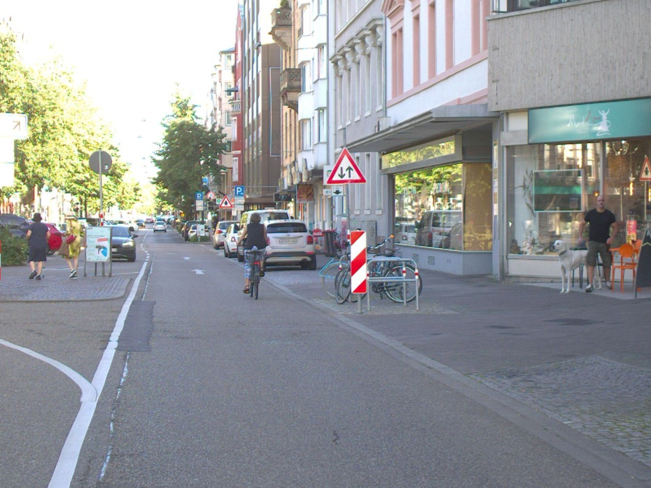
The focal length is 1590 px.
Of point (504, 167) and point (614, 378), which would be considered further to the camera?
point (504, 167)

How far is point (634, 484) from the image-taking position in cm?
910

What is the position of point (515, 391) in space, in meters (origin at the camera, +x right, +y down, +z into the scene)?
(1.64, 1.26, 13.78)

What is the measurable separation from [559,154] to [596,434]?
76.4ft

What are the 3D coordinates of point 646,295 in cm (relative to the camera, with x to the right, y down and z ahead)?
(529, 84, 2649)

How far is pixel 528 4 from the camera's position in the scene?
34030mm

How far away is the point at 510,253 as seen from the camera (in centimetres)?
3507

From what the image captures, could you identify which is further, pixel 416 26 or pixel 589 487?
pixel 416 26

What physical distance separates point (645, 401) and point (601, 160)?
2146 cm

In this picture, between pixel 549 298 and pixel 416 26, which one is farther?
pixel 416 26

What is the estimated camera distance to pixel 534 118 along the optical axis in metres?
33.5

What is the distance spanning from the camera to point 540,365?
16.4 metres

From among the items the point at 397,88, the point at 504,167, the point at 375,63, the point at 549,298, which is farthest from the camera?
the point at 375,63

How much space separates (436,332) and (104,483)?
39.6ft

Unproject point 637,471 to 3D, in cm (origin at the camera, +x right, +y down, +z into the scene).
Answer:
(184, 133, 948)

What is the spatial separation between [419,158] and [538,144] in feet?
42.3

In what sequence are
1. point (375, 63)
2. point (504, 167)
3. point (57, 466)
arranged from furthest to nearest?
point (375, 63)
point (504, 167)
point (57, 466)

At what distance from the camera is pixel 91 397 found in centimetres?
1316

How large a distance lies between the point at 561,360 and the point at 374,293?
14.8 meters

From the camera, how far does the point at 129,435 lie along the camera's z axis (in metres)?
10.8

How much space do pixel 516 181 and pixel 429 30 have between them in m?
13.1

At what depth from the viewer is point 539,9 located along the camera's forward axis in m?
32.9

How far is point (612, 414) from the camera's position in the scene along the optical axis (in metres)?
12.1
